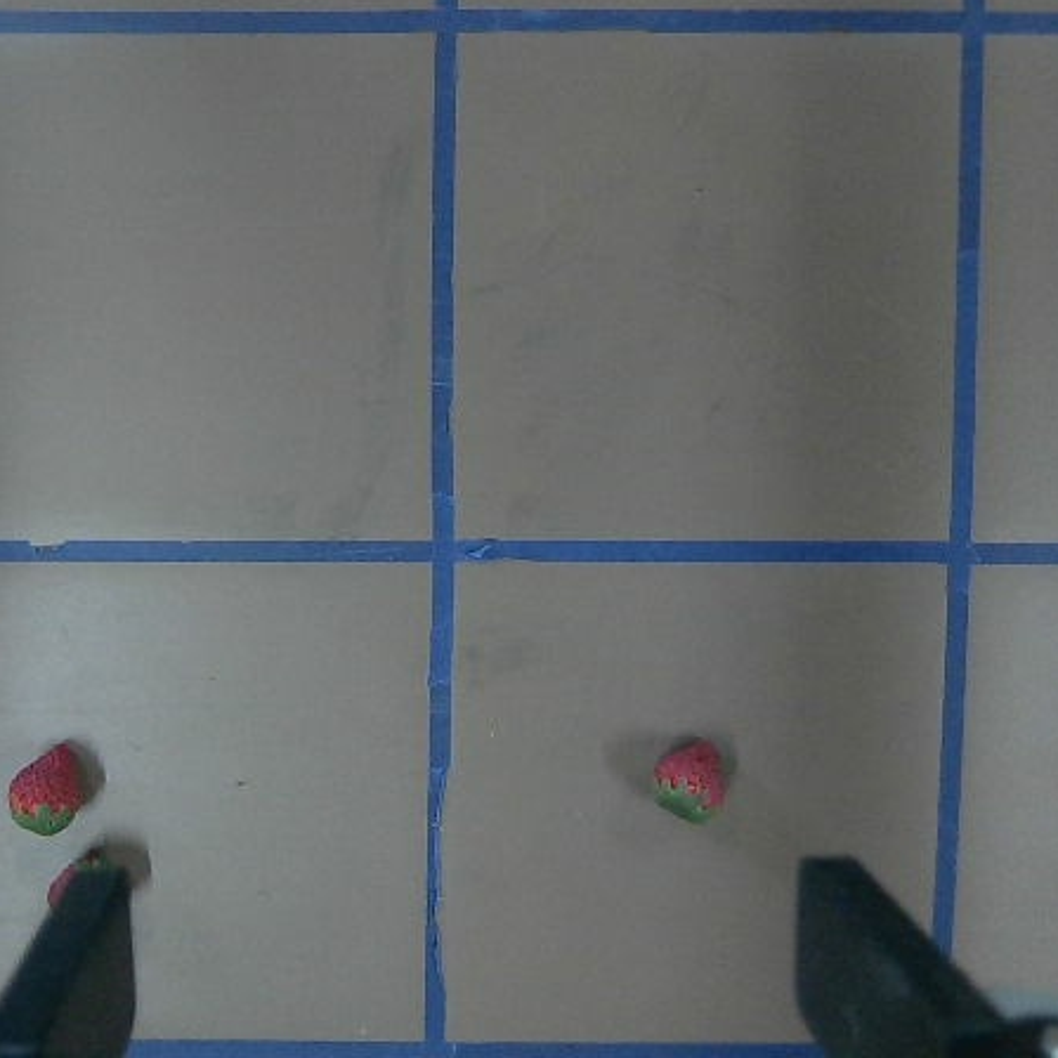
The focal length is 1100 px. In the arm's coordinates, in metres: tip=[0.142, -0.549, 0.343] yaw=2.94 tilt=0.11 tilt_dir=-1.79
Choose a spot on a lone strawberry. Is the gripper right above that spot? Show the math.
Lone strawberry: at (690, 780)
Going straight down, the gripper lands at: (408, 623)
Error right in the picture: about 0.120 m
Error up in the picture: about -0.068 m
Picture right, in the arm's axes = (cos(yaw), sin(yaw)) = (cos(2.94), sin(2.94)) = (-0.980, 0.200)
Picture up, in the arm's axes = (-sin(yaw), cos(yaw)) = (-0.200, -0.980)
Move = error right * picture right + error up * picture up = 0.120 * (-0.980, 0.200) + (-0.068) * (-0.200, -0.980) = (-0.104, 0.091) m
Goal = tip + move = (0.142, -0.549) + (-0.104, 0.091) = (0.038, -0.458) m
Length of the move = sqrt((-0.104)^2 + 0.091^2) = 0.138 m
Lined up (within 0.02 m)? 0.138 >= 0.02, so no
